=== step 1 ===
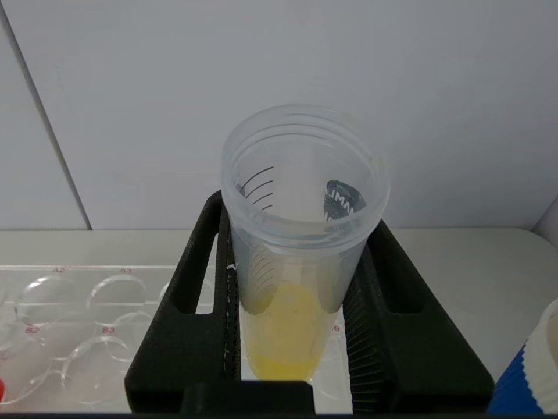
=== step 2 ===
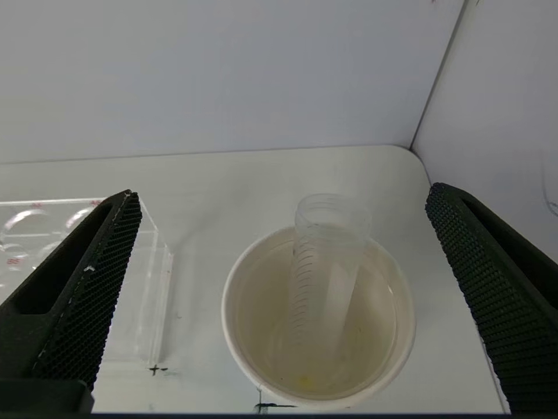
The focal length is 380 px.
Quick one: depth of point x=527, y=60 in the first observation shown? 25.2 centimetres
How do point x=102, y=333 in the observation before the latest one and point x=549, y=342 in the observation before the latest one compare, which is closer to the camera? point x=549, y=342 in the observation before the latest one
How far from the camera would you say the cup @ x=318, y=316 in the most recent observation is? 17.1 centimetres
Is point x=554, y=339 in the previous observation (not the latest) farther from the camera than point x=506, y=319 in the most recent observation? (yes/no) yes
